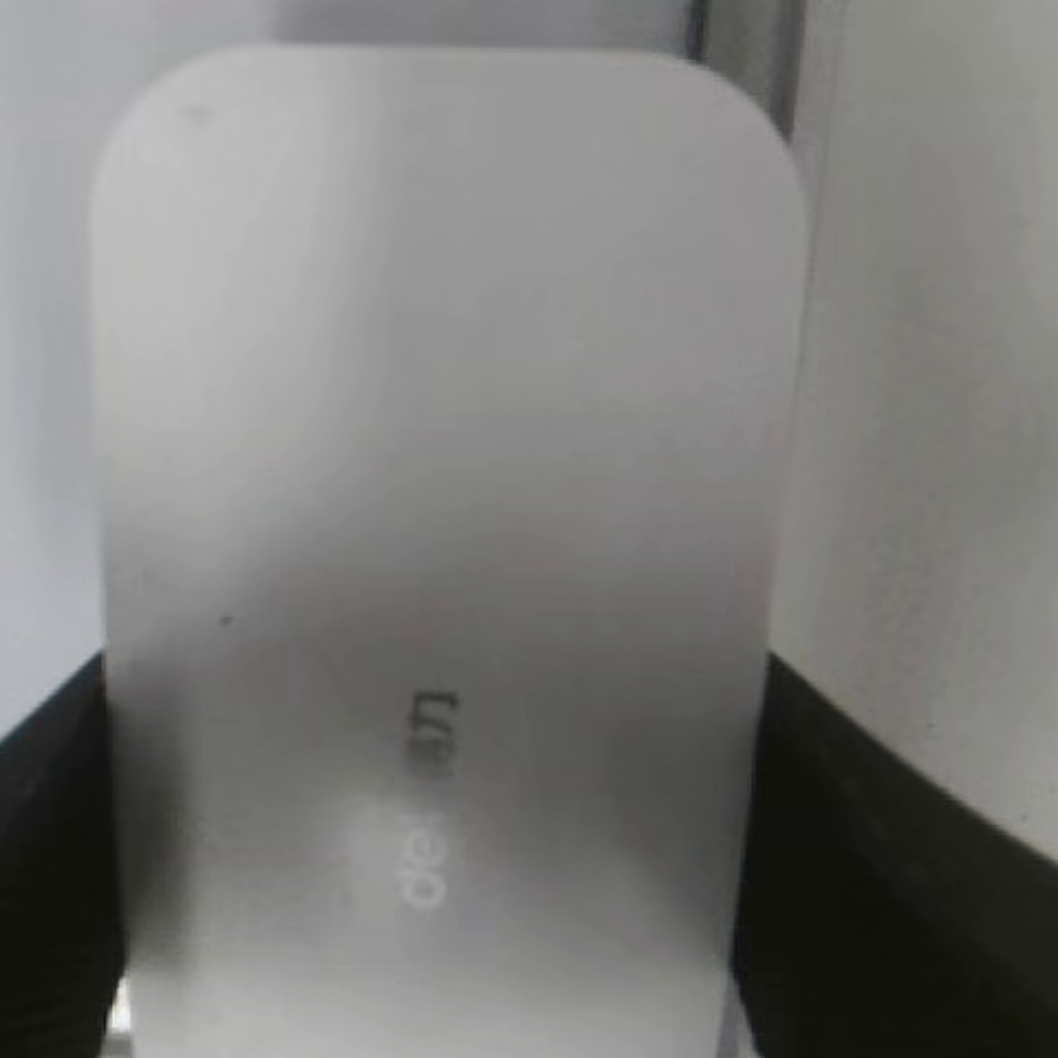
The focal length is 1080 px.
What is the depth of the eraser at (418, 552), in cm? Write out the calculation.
Physical size ≈ 5.8 cm
Edges: (104, 552), (772, 552)
Apparent size = 772 − 104 = 668 px
Depth = focal length × physical size ÷ apparent size = 1080 × 5.8 ÷ 668 = 9.4 cm
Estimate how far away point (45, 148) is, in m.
0.158
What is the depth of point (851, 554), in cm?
16.8
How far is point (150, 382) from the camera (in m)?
0.093
